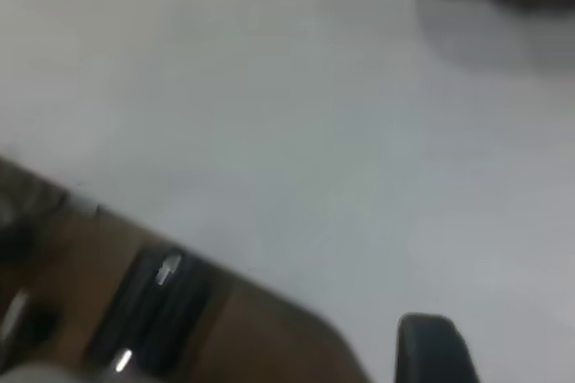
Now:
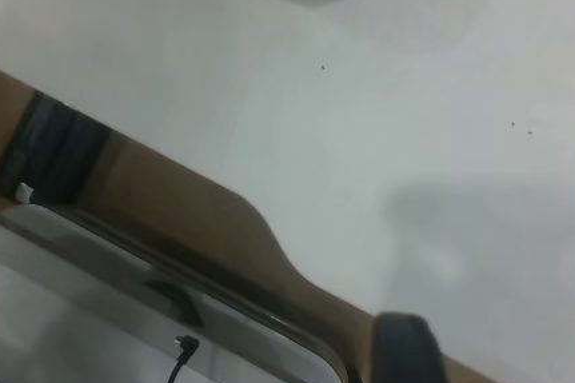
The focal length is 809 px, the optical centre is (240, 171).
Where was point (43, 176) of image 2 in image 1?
[136, 352]
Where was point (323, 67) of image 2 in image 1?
[405, 174]
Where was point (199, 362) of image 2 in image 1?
out of view
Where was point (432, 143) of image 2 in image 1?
[535, 252]
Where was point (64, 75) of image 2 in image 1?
[136, 194]
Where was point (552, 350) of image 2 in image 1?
out of view
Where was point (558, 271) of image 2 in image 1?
out of view
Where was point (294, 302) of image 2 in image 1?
out of view
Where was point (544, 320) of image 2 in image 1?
out of view
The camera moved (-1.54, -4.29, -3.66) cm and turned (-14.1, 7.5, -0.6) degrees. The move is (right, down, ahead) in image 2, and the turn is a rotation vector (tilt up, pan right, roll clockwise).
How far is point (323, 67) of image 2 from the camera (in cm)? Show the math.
In image 1: (405, 174)
Lens distortion: small
Without the rotation = (405, 174) rotated by (14.1, -7.5, 0.6) degrees = (301, -26)
Parallax in y = -26 − 67 = -93 px
Pixels from centre = -26 − 171 = -197 px
Depth = (focal length × move down − pixels from centre × move ahead) ÷ parallax = (809 × (-4.29) − (-197) × (-3.66)) ÷ (-93) = (-3470.61 − 721.02) ÷ (-93) = -4191.63 ÷ (-93) = 45.1 cm
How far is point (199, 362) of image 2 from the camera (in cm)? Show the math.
In image 1: out of view, so can't triangulate
Depth ≈ 76.9 cm
